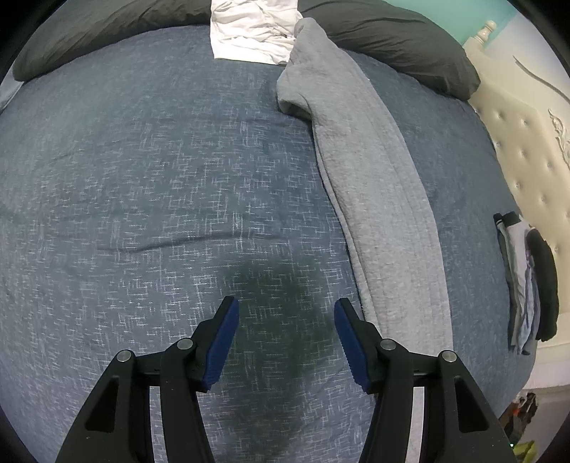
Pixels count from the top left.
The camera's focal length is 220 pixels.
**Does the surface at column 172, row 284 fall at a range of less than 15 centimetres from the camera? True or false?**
False.

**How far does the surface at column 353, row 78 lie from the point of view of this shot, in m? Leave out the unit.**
0.333

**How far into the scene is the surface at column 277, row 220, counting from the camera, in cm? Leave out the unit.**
24.3

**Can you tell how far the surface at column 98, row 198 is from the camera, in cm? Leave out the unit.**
18.8

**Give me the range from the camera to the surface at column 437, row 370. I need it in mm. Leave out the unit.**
57

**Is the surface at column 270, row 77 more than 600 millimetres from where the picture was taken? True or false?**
False.

